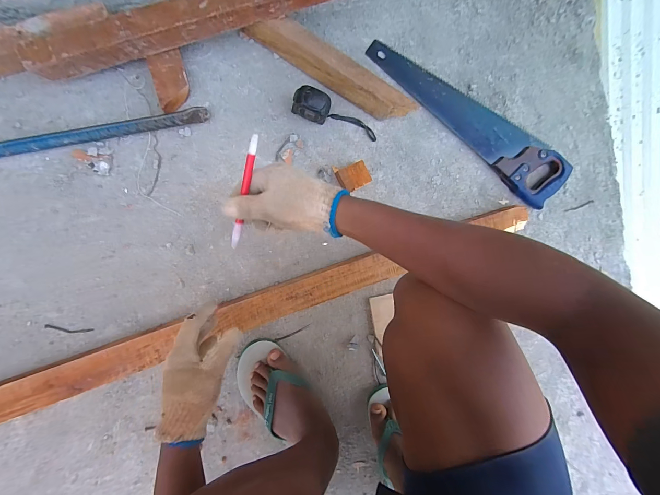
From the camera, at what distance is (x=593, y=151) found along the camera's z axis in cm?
68.0

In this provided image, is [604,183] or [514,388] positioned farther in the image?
[604,183]

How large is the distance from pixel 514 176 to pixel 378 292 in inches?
15.80

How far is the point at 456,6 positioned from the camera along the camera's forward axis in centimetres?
61.0

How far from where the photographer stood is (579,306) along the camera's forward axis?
0.262 meters

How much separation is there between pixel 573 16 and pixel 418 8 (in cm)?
36.8

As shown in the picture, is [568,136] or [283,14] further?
[568,136]

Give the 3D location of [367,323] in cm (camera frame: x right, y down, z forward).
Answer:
(7.9, 16.1, 61.4)

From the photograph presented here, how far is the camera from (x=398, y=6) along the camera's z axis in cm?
59.0

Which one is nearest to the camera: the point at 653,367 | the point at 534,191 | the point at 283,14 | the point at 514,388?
the point at 653,367

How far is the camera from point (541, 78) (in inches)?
26.32

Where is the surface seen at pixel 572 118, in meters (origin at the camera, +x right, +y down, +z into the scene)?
(0.560, -0.297, 0.672)

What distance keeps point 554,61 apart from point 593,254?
1.484ft

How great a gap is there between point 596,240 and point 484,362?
0.589 metres

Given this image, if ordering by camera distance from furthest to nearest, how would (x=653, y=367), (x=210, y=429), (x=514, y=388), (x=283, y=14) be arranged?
1. (x=210, y=429)
2. (x=283, y=14)
3. (x=514, y=388)
4. (x=653, y=367)

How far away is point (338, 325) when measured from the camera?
24.00 inches

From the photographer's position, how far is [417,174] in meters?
0.626

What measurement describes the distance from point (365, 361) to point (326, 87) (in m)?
0.561

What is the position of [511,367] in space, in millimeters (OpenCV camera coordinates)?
(207, 136, 331)

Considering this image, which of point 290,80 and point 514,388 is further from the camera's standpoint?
point 290,80

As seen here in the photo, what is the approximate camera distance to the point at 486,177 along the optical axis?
64.8 cm

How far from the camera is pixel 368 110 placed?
1.944ft

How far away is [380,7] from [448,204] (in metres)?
0.420
